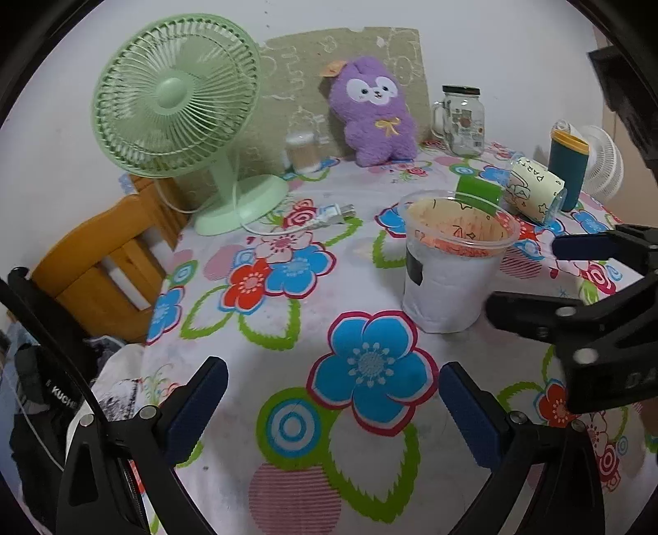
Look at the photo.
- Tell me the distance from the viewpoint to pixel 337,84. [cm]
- ~32.9cm
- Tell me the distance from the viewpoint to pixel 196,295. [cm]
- ~25.2cm
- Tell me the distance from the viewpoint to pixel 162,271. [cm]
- ~50.1cm
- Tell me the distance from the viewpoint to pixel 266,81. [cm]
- ~33.2cm
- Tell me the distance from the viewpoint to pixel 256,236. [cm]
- ~31.0cm
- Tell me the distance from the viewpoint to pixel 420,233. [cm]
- ~12.5cm
